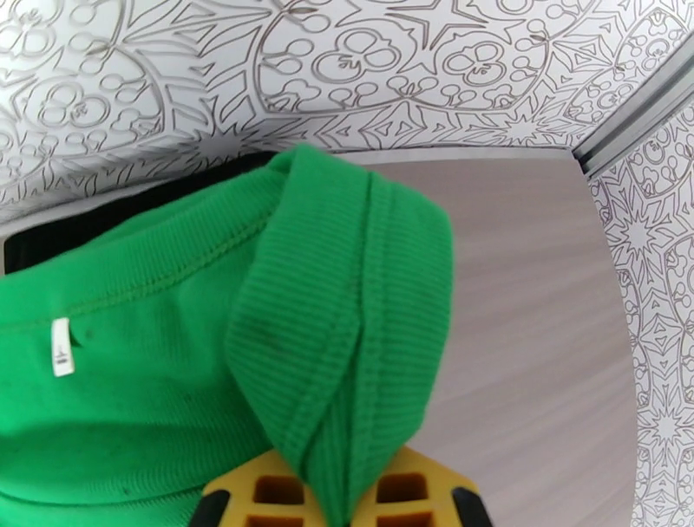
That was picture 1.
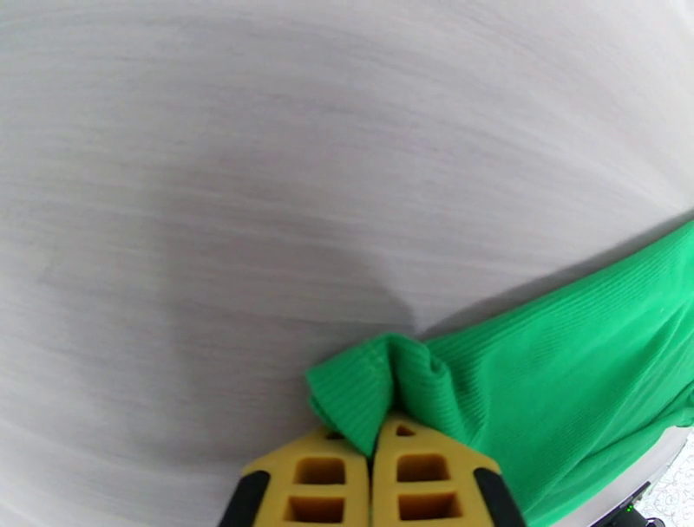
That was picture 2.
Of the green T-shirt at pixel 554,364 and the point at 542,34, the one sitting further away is the green T-shirt at pixel 554,364.
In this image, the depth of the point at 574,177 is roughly 8.8 cm.
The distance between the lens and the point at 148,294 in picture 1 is 12.3 cm.
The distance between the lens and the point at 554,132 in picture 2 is 8.1 cm.
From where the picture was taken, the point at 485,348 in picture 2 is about 8.8 cm away.
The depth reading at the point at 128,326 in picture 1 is 12.3 cm.
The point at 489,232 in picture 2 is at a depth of 8.4 cm.
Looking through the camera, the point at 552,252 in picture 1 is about 24.4 cm away.
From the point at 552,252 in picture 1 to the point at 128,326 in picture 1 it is 27.5 cm.
